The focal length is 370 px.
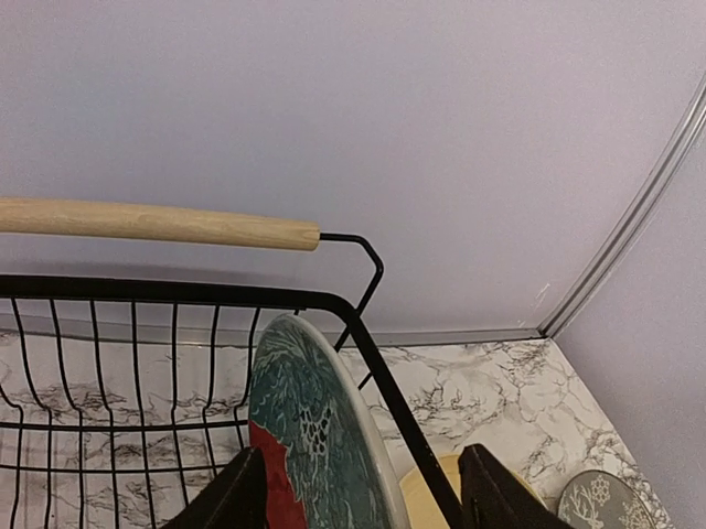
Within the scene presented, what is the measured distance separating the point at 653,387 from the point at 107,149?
0.779 meters

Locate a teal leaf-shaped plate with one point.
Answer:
(314, 435)

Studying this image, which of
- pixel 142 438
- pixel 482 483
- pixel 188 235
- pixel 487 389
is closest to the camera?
pixel 482 483

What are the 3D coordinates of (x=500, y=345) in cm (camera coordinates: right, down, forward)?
(22.1, 11.5, 55.1)

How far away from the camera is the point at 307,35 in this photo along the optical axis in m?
0.238

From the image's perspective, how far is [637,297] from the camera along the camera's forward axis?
0.519m

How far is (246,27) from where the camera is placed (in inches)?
8.64

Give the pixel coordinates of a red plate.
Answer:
[277,501]

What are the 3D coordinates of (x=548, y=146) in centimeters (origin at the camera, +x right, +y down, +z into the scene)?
(22.0, -14.7, 37.9)

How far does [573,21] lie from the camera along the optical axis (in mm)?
281

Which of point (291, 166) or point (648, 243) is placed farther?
point (648, 243)

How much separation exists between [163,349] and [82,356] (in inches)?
3.37

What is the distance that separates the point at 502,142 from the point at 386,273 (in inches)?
7.67

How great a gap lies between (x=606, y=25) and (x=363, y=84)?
30.0cm

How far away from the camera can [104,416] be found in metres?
0.252

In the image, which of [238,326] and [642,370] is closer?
[238,326]

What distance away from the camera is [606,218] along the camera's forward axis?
51.3 centimetres

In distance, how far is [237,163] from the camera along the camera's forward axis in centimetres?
28.6

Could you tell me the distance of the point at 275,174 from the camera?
30.5cm
